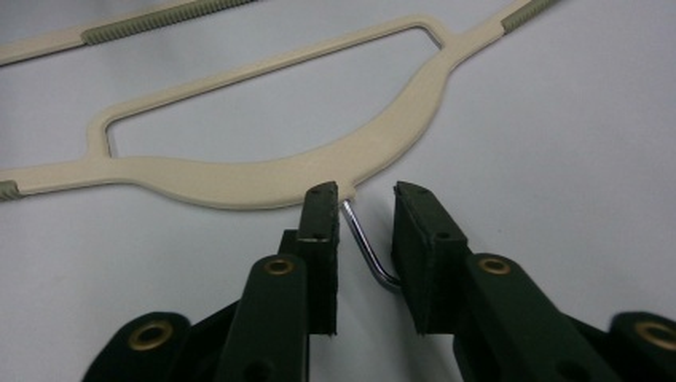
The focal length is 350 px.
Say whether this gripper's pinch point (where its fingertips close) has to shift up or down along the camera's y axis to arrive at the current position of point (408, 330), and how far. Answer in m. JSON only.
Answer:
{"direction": "down", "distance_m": 0.033}

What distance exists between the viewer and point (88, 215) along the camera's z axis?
116 mm

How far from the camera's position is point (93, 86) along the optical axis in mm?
145

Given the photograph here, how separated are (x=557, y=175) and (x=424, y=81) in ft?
0.20

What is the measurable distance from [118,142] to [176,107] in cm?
2.5

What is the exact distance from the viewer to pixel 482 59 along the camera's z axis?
14.9 cm

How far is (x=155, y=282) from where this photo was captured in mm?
105

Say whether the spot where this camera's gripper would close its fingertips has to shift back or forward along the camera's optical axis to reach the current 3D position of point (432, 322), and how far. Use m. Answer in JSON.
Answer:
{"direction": "back", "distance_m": 0.040}

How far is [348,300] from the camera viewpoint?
102 mm

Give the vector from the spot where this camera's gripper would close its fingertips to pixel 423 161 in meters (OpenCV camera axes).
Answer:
(0.022, -0.017, 0.012)

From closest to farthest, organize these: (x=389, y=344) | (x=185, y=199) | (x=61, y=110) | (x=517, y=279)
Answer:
(x=517, y=279), (x=389, y=344), (x=185, y=199), (x=61, y=110)

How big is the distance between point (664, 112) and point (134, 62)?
21.9 centimetres

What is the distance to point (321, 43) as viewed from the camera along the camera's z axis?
153 mm

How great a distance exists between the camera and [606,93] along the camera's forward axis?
5.47 inches

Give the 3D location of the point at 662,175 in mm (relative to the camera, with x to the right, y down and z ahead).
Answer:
(113, -5, 120)

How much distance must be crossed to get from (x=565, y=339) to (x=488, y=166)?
8.2 centimetres

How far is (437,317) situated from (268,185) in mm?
69

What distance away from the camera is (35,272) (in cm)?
10.7

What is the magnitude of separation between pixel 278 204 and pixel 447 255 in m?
0.06

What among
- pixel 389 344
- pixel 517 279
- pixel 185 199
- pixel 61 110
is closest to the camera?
pixel 517 279

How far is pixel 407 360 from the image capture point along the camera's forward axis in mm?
94

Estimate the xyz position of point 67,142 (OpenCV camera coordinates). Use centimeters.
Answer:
(-10.3, -1.8, 13.1)

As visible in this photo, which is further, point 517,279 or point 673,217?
point 673,217

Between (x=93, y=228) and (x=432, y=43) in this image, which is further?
(x=432, y=43)

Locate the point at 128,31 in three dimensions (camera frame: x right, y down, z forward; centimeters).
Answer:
(-9.8, -7.5, 16.1)

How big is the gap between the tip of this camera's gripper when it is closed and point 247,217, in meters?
0.04

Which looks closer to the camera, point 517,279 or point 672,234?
point 517,279
